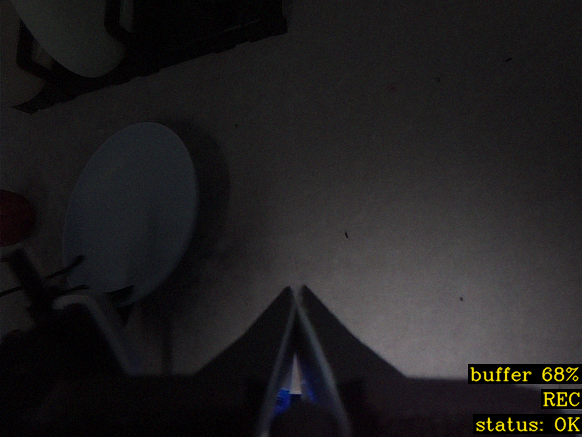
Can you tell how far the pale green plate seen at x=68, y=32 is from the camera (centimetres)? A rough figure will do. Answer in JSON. {"result_cm": 37}
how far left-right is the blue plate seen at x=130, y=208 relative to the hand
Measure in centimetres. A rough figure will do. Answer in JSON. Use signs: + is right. {"right_cm": -19}
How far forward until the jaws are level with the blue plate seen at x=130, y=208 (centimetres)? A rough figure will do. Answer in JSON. {"result_cm": 32}
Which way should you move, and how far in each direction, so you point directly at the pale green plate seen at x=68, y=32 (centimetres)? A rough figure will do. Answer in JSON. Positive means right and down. {"right_cm": -20, "down_cm": -9}
